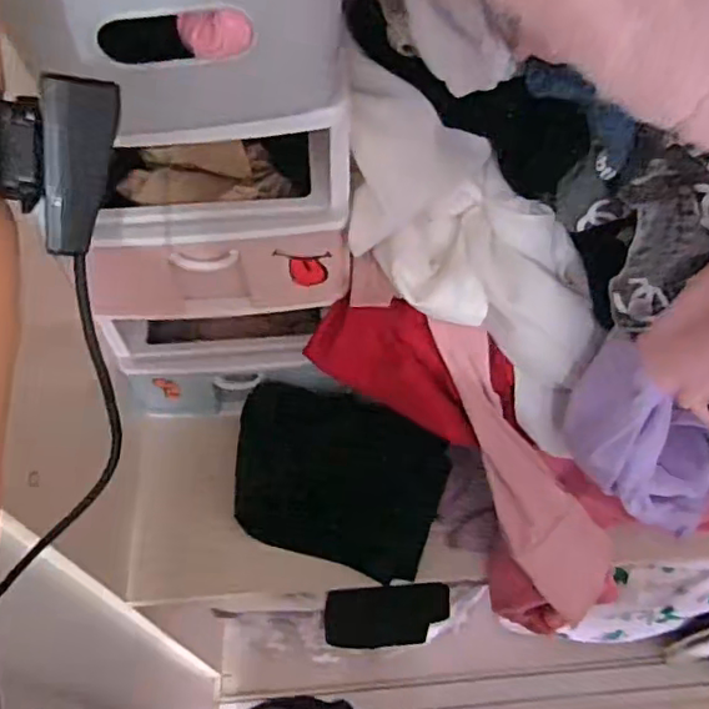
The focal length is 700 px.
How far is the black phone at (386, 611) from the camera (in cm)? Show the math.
Opposite edges: (322, 621), (449, 612)
Real span across the view ≈ 16.5 cm
Span in the image = √((449 − 322)² + (621 − 612)²) = 127 px
Distance from the camera = focal length × real span ÷ span in the image = 700 × 16.5 ÷ 127 = 90.9 cm
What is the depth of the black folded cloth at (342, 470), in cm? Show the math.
Opposite edges: (237, 444), (437, 512)
Real span across the view ≈ 22.6 cm
Span in the image = √((437 − 237)² + (512 − 444)²) = 211 px
Distance from the camera = focal length × real span ÷ span in the image = 700 × 22.6 ÷ 211 = 75.0 cm
